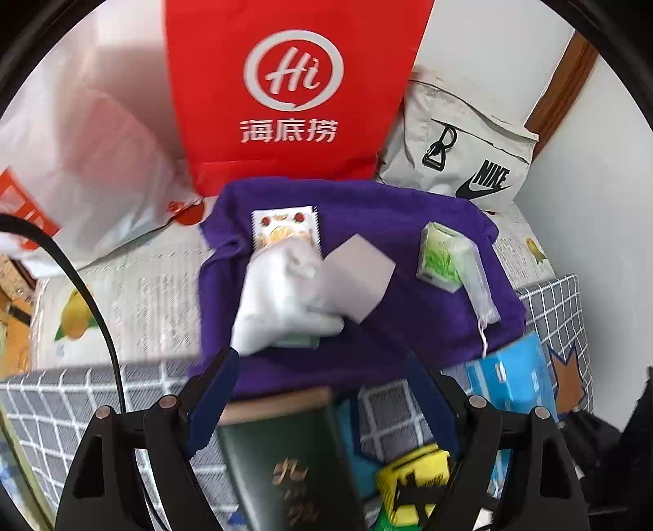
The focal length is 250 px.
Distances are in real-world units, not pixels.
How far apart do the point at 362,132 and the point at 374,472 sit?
13.02 inches

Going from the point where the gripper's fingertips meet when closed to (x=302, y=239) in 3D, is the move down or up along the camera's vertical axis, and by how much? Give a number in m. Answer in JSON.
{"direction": "up", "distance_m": 0.073}

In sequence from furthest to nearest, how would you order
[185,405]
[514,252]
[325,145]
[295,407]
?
[514,252]
[325,145]
[295,407]
[185,405]

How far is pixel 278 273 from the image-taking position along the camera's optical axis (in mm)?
181

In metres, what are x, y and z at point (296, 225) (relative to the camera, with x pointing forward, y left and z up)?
(0.238, 0.025, 0.057)

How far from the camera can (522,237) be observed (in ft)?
1.24

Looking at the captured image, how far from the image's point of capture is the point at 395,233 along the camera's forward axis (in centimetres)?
28.7

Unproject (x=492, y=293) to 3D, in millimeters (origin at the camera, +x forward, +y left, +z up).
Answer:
(268, -218, -12)

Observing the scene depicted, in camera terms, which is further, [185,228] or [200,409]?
[185,228]

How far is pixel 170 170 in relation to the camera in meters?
0.23

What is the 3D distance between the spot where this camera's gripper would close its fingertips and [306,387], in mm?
38

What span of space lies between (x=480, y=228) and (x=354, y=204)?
0.593 feet

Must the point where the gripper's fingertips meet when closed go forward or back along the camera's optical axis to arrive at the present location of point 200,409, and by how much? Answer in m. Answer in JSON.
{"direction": "back", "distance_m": 0.062}

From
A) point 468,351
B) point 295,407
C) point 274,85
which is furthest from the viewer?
point 468,351

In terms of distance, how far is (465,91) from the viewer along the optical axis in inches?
8.49

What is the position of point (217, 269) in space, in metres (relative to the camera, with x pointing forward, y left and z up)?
(0.191, 0.085, 0.012)

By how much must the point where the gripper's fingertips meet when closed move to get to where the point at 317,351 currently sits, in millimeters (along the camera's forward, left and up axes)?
(75, 4, -22)

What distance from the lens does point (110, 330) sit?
18.0 centimetres

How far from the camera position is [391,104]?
0.20 metres

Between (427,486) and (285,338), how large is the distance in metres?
0.19

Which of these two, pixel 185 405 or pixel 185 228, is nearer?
pixel 185 405

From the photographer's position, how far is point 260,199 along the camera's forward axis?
0.829ft

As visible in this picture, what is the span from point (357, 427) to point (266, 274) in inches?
5.85

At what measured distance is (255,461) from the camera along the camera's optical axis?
0.12 metres

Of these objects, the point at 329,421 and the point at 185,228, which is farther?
the point at 185,228

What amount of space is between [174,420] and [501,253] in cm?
44.6
